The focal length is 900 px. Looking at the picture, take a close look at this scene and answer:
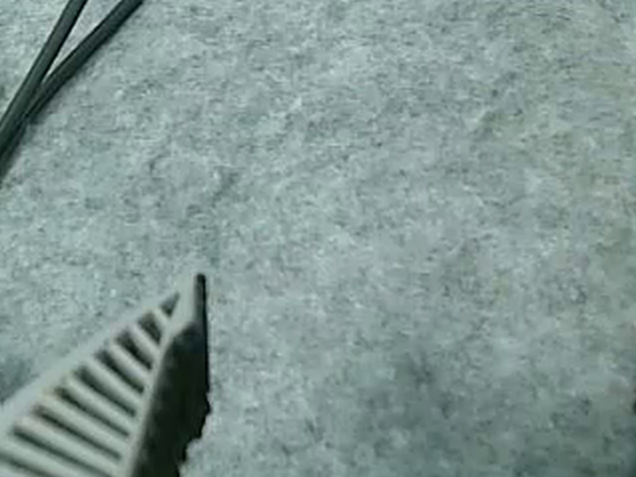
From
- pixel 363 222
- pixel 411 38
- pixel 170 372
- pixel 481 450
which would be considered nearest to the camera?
pixel 170 372

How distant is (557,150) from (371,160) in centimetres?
4.1

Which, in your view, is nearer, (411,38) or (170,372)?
(170,372)

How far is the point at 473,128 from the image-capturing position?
20.6cm

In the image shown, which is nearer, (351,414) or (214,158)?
(351,414)

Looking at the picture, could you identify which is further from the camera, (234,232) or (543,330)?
(234,232)

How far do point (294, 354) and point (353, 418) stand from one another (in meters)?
0.02

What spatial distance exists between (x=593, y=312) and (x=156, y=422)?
110 millimetres

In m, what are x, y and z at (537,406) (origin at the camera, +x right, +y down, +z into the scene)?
(0.042, 0.032, 0.176)

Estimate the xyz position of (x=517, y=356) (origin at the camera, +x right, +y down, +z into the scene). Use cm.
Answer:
(3.9, 2.3, 18.1)

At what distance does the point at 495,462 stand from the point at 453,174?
0.06 m

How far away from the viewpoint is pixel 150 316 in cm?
11.3

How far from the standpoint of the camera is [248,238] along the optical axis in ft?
0.67

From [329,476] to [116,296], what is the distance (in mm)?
63

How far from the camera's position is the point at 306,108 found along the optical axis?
0.712 feet

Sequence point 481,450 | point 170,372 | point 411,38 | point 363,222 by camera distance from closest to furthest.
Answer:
point 170,372
point 481,450
point 363,222
point 411,38

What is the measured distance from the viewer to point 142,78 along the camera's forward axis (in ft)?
0.76

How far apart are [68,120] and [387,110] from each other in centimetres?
8.3

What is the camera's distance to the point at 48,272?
0.686 feet

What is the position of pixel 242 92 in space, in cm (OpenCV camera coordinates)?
(-1.9, -3.7, 22.3)

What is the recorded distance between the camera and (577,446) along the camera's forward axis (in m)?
0.17

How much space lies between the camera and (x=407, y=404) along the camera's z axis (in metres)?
0.18

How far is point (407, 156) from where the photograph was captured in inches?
8.11
